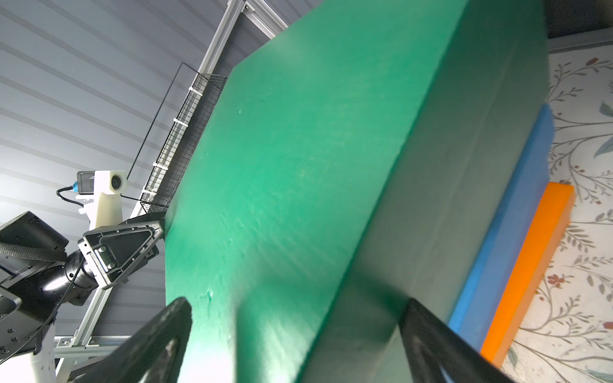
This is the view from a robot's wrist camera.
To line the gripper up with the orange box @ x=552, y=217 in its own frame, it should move 23.5 centimeters right and 2.3 centimeters down.
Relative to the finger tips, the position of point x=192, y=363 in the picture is lower.
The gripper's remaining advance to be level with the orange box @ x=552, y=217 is 10.6 centimeters.
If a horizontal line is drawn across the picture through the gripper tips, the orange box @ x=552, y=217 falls above it.
